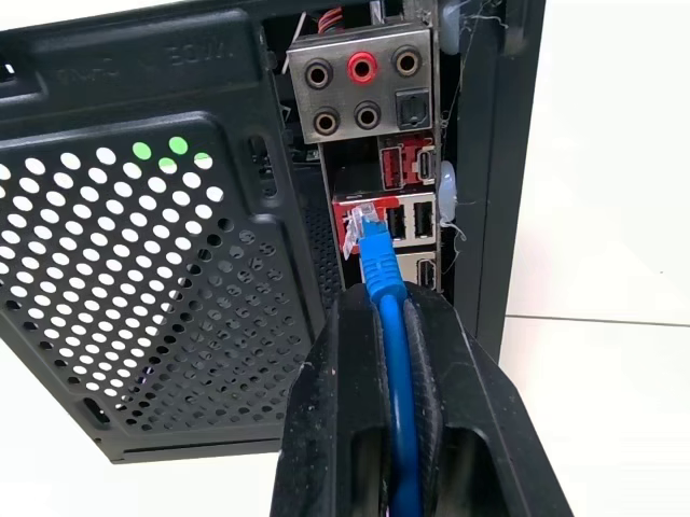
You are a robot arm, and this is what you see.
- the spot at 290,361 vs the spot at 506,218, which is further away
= spot at 290,361
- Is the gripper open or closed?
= The gripper is closed around the cable.
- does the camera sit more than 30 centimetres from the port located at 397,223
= No.
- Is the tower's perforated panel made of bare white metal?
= No, the perforated panel is black.
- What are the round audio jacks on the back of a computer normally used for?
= They are normally used to plug in audio devices such as speakers, headphones or microphones.
